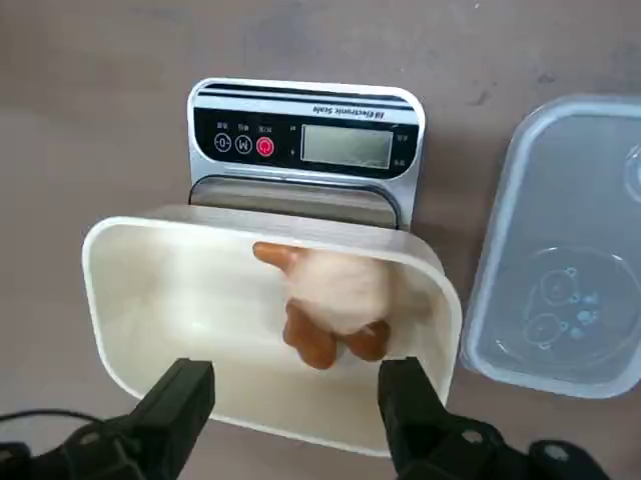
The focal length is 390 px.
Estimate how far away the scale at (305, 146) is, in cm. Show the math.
Real size ≈ 14.7 cm
Edge pixels: (188, 133), (420, 161)
Size in the image = √((420 - 188)² + (161 - 133)²) = 234 px
Distance = focal length × real size / size in the image = 390 × 14.7 / 234 = 24.5 cm
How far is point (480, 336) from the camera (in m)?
0.272
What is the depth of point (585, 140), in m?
0.216
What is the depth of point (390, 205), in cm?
23.4
